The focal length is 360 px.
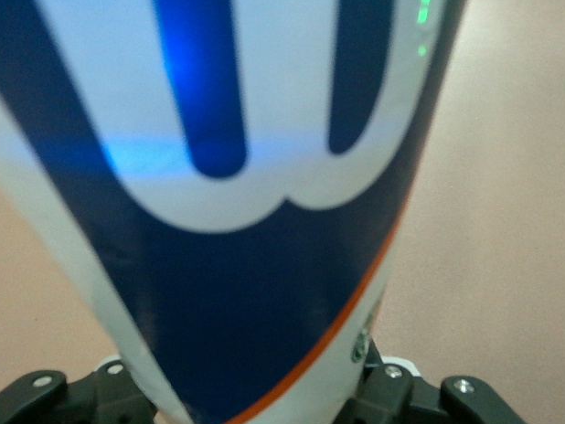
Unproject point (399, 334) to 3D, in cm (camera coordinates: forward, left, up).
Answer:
(19.7, -6.6, -6.9)

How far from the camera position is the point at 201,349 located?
66 millimetres

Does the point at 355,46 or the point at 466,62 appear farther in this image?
the point at 466,62

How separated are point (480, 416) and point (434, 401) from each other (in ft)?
0.05

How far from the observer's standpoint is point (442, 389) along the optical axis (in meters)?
0.11

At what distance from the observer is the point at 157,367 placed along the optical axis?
72 mm

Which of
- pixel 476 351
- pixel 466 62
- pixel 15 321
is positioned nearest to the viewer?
pixel 476 351

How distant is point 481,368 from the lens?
0.18 m

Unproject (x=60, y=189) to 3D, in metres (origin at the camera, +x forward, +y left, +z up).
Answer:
(0.049, 0.031, 0.003)

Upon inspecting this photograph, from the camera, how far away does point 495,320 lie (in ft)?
0.66

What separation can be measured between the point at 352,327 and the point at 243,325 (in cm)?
2.7

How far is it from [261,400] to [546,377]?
0.569 feet

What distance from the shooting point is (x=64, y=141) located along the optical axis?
4.6 cm

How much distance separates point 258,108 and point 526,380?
0.668 feet

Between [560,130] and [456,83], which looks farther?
[456,83]

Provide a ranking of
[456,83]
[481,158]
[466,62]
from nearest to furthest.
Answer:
1. [481,158]
2. [456,83]
3. [466,62]

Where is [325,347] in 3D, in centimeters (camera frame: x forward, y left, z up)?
(7.6, -0.9, -2.9)

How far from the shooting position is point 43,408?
9.8 cm

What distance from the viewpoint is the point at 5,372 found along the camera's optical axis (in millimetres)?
196

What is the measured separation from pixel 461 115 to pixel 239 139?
399 millimetres

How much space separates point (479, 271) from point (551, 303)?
4.1 cm

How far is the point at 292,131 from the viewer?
0.166ft

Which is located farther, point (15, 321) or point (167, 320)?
point (15, 321)
